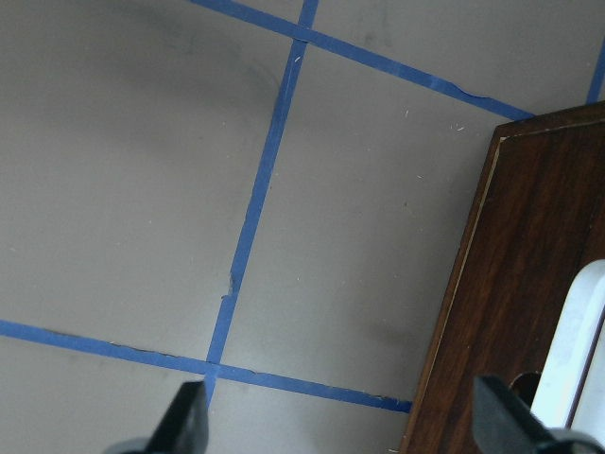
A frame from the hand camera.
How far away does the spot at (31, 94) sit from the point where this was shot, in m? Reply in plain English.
Measured from the camera, the spot at (31, 94) is 0.28 m away.
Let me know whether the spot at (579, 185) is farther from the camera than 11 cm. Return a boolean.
true
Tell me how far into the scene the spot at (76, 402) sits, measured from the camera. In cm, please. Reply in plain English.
Measured from the camera, the spot at (76, 402) is 30 cm away.
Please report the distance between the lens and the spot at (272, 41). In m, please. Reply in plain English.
From the lens, the spot at (272, 41) is about 0.30 m away.
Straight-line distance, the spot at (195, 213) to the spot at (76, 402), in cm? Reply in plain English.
The estimated distance from the spot at (76, 402) to the spot at (195, 213) is 15 cm.
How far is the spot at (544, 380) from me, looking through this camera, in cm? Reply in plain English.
Seen from the camera, the spot at (544, 380) lies at a depth of 18 cm.
